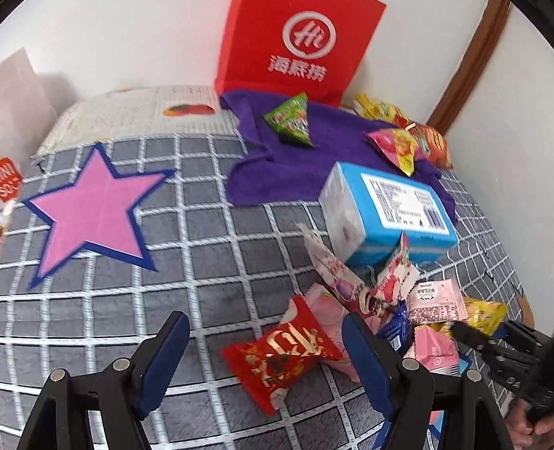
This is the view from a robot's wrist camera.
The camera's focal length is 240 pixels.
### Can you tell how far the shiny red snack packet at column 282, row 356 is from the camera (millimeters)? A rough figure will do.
136 millimeters

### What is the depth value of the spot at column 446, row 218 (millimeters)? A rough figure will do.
244 millimeters

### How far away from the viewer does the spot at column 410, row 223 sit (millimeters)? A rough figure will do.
209 millimeters

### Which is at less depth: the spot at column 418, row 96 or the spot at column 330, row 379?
The spot at column 330, row 379

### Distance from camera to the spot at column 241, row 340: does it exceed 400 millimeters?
No

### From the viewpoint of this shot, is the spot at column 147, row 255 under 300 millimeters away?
Yes

